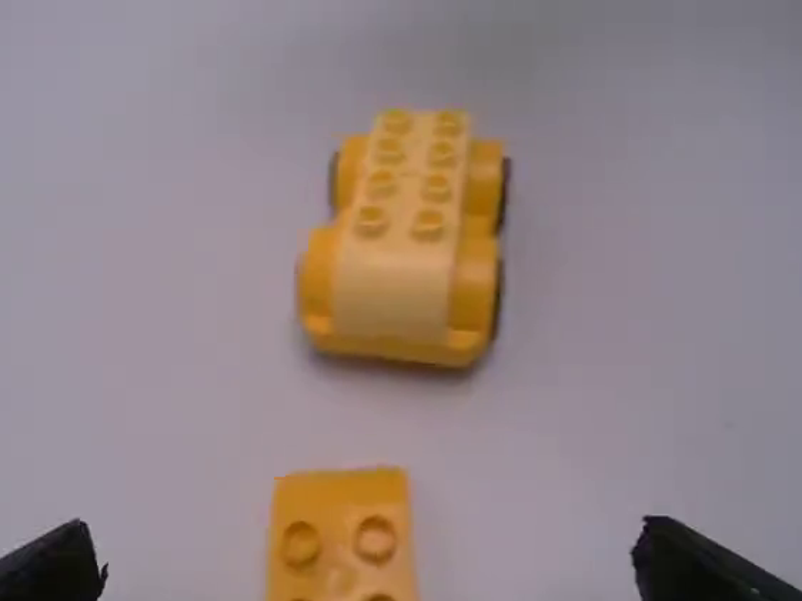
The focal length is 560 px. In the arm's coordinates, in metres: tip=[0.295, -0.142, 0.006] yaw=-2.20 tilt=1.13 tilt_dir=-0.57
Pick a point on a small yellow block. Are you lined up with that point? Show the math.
Small yellow block: pixel (341, 578)
Going straight down, the gripper lands at: (383, 592)
Error right in the image ~ -0.010 m
Error up in the image ~ 0.003 m
Image right, in the arm's axes = (cos(yaw), sin(yaw)) = (cos(-2.20), sin(-2.20)) = (-0.589, -0.808)
Image up, in the arm's axes = (-sin(yaw), cos(yaw)) = (0.808, -0.589)
Move = error right * image right + error up * image up = -0.010 * (-0.589, -0.808) + 0.003 * (0.808, -0.589) = (0.008, 0.006) m
Goal = tip + move = (0.295, -0.142) + (0.008, 0.006) = (0.303, -0.136) m
Distance to move = sqrt(0.008**2 + 0.006**2) = 0.010 m
Lined up (within 0.02 m)? 0.010 < 0.02, so yes
